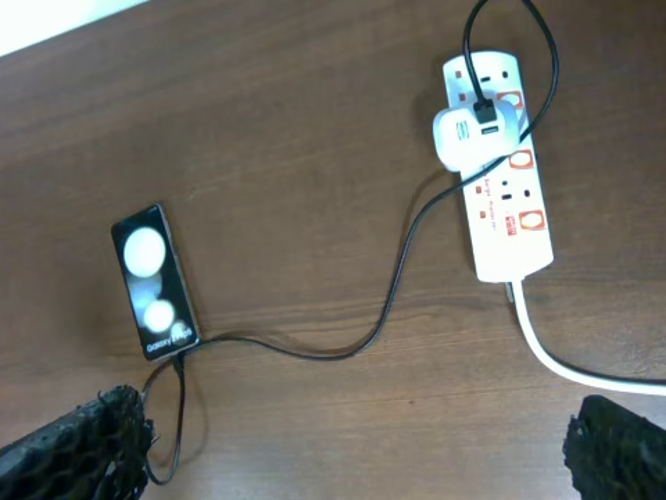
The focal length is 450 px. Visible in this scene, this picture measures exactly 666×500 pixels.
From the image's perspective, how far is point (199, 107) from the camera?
1.716 feet

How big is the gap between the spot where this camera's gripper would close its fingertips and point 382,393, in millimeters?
354

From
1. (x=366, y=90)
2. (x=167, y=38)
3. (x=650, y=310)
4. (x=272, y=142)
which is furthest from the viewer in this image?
(x=167, y=38)

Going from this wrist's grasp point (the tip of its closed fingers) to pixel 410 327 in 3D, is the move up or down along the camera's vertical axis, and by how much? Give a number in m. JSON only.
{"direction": "down", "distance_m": 0.039}

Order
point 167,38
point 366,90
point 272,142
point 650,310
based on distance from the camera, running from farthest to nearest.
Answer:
point 167,38, point 272,142, point 366,90, point 650,310

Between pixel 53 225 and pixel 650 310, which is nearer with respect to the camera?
pixel 650 310

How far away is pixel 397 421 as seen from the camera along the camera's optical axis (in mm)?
424

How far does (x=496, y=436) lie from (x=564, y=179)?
0.787ft

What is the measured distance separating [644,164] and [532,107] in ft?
0.359

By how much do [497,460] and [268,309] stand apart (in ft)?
0.859

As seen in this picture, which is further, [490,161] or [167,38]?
[167,38]

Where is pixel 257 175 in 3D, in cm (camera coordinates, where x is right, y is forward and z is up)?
(-8.0, 49.2, 8.0)

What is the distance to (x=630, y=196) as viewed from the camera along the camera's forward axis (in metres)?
0.374

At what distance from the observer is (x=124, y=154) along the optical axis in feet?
1.810

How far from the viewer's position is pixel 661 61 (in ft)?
1.229

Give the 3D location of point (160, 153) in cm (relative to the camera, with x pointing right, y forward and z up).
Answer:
(-19.9, 53.5, 11.2)

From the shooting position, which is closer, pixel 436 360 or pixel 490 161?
pixel 490 161

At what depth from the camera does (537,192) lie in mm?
379

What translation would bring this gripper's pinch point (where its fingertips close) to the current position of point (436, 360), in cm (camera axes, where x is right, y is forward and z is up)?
(9.1, 32.2, -6.9)

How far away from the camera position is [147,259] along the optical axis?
0.517 metres

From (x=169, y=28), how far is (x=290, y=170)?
0.242 m

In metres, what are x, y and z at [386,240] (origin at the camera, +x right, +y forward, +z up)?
(0.053, 0.441, 0.009)

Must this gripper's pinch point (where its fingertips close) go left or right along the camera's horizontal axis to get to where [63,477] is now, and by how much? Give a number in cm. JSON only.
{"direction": "left", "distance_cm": 4.8}

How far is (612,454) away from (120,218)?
0.560 meters

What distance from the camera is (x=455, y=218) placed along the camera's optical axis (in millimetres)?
421

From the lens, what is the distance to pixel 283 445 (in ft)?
1.505

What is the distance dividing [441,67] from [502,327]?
0.844ft
